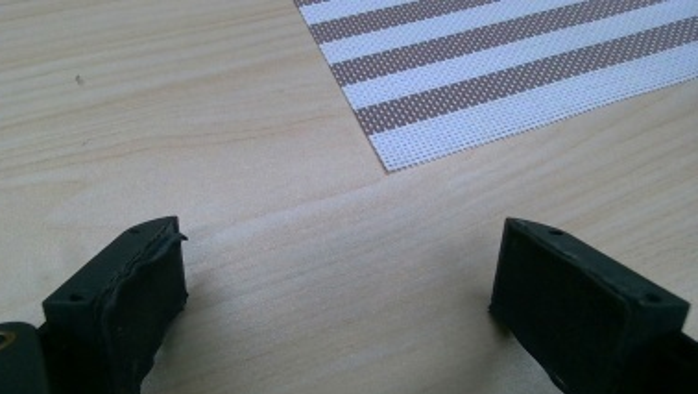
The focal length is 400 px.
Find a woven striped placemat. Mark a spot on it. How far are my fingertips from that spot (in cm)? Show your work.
Where the fingertips would meet: pixel (340, 248), depth ~ 11.4 cm
Woven striped placemat: pixel (462, 71), depth ~ 14.0 cm
Ahead = object depth - fingertip depth = 14.0 - 11.4 = 2.6 cm
Right of the fingertips ~ 4.5 cm
Down from the fingertips ~ -6.1 cm
Distance = sqrt(ahead**2 + right**2 + down**2) = sqrt(2.6**2 + 4.5**2 + (-6.1)**2) = 8.0 cm
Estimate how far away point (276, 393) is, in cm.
9.3
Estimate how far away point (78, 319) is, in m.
0.063
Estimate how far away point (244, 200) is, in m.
0.117
